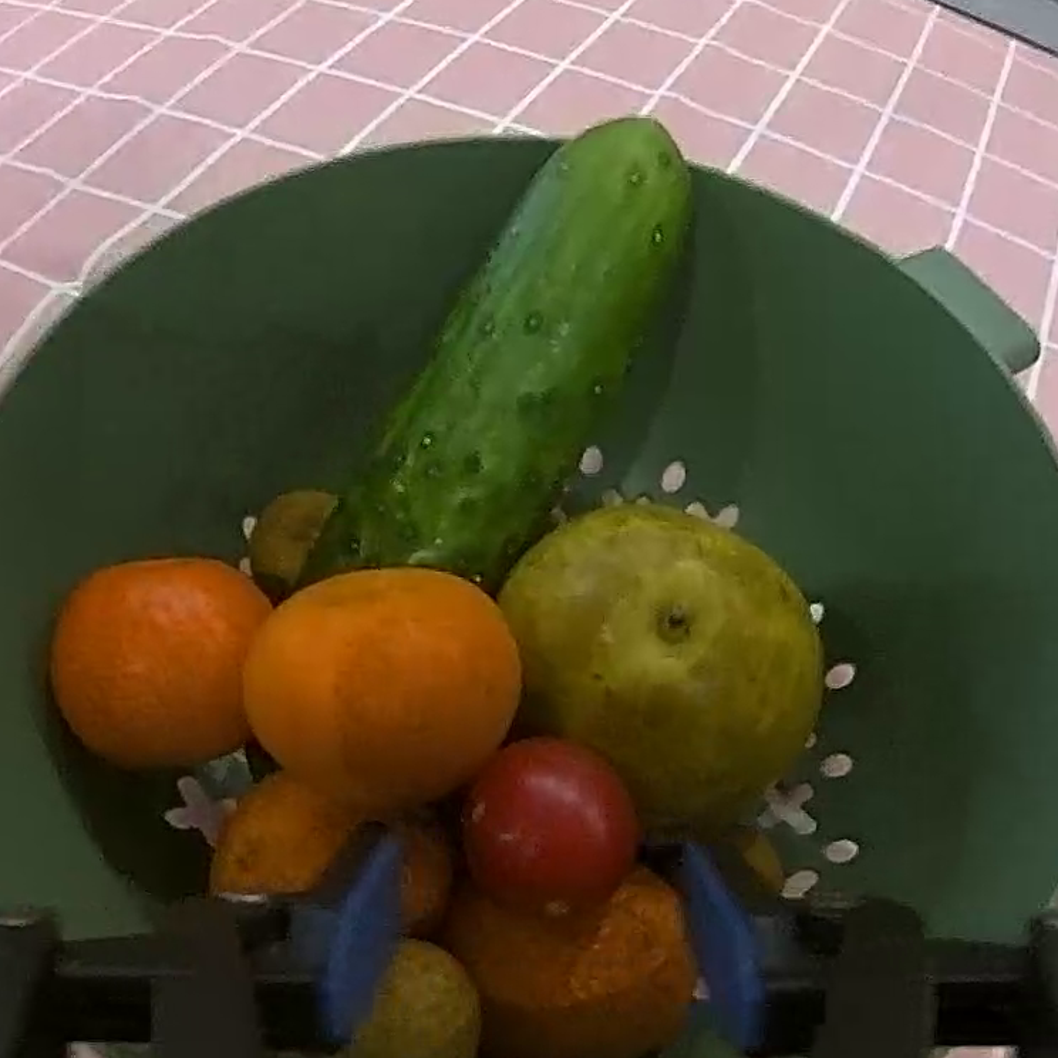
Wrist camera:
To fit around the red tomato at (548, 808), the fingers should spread 2.6 cm.
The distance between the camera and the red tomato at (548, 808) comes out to 15.5 cm.
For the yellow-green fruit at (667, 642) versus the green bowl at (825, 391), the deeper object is the green bowl.
